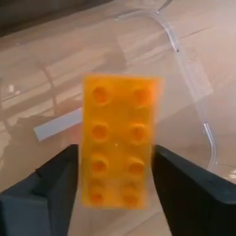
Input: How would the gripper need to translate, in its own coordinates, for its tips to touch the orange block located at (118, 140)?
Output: Right: 1 mm; up: 14 mm; back: 10 mm
